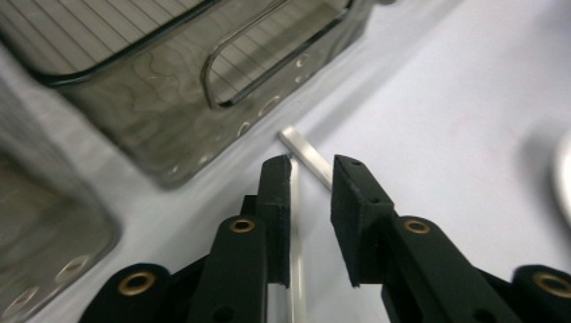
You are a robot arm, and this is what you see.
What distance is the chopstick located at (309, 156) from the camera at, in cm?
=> 14.2 cm
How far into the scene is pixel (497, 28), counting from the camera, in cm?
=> 18.3 cm
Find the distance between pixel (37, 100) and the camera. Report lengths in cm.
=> 14.8 cm
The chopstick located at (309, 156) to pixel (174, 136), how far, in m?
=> 0.064 m
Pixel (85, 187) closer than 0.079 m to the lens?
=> no
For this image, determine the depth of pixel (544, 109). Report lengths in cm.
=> 16.1 cm
